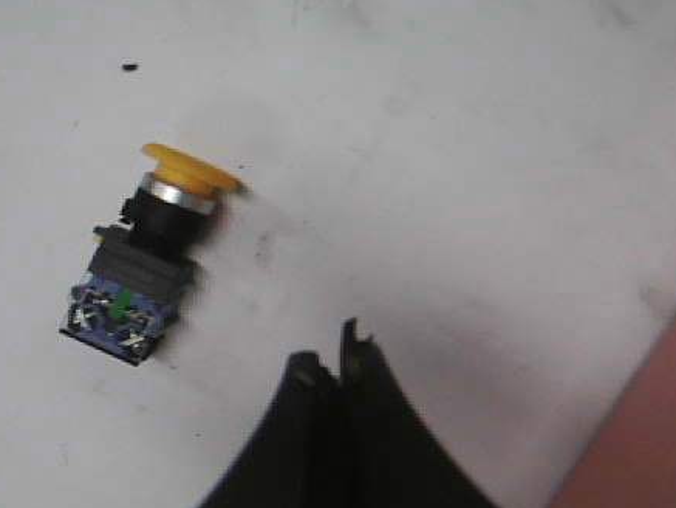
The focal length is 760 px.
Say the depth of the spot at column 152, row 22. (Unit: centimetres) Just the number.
29.8
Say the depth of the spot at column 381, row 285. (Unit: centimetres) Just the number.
30.3
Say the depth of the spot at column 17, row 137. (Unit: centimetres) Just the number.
29.8
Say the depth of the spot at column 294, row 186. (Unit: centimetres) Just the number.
30.1
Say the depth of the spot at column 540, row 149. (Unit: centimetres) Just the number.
30.2
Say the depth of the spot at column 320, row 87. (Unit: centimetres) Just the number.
30.0
